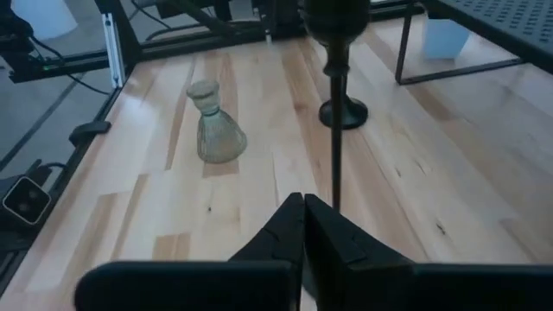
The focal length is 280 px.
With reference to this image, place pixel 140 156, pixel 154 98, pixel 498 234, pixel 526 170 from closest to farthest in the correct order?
pixel 498 234, pixel 526 170, pixel 140 156, pixel 154 98

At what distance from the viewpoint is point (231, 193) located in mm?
320

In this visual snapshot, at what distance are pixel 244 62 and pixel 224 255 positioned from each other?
16.09 inches

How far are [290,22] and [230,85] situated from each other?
23.4 centimetres

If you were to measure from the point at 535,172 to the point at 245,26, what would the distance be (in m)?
0.590

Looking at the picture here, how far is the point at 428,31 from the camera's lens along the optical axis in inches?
18.22

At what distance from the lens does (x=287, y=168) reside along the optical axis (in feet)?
1.109

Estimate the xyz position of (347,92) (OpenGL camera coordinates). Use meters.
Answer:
(0.111, 0.102, -0.441)

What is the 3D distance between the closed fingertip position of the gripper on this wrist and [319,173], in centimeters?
22.0

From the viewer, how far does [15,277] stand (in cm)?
27.4

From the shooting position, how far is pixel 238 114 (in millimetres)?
434

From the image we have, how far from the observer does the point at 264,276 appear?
0.035 m

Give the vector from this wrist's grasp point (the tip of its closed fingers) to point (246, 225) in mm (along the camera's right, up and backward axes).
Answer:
(-41, -50, -177)

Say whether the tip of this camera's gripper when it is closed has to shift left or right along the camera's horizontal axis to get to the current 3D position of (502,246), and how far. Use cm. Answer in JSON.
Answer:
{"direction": "right", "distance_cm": 18.3}

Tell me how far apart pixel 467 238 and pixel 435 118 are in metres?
0.178

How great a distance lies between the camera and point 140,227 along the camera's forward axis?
11.81 inches

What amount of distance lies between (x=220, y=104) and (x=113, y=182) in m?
0.197

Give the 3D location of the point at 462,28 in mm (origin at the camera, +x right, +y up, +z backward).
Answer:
(291, 202, -438)

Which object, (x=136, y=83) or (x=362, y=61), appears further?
(x=136, y=83)

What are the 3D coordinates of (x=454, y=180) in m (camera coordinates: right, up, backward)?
(0.188, -0.023, -0.296)

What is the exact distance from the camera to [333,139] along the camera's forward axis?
14.2 centimetres

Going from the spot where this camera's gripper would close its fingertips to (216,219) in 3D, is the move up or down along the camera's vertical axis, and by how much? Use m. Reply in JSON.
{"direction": "down", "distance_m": 0.046}

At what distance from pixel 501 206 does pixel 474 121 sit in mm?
134

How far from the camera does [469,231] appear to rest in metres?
0.253

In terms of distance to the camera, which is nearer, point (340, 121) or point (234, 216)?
point (340, 121)

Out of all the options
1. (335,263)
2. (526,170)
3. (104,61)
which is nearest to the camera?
(335,263)

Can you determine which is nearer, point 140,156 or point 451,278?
point 451,278
